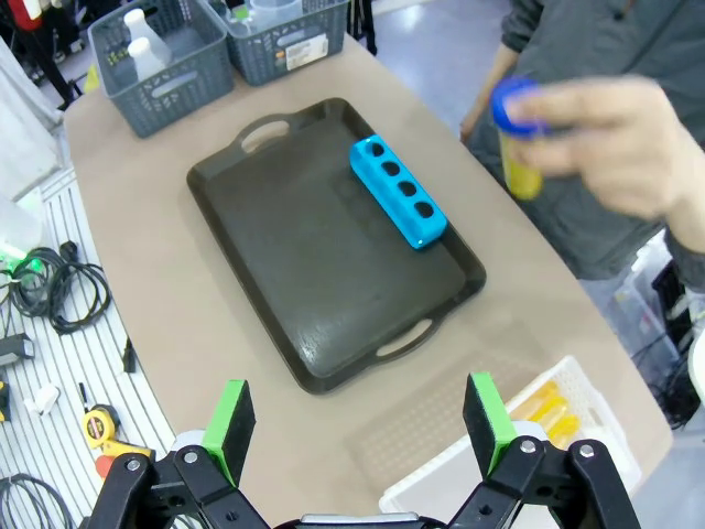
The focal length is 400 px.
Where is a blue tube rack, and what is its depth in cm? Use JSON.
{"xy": [399, 191], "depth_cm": 53.9}
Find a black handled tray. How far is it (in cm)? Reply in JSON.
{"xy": [299, 277], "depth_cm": 53.6}
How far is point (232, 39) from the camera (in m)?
0.55
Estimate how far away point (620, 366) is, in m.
0.50
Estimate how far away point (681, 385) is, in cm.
123.6
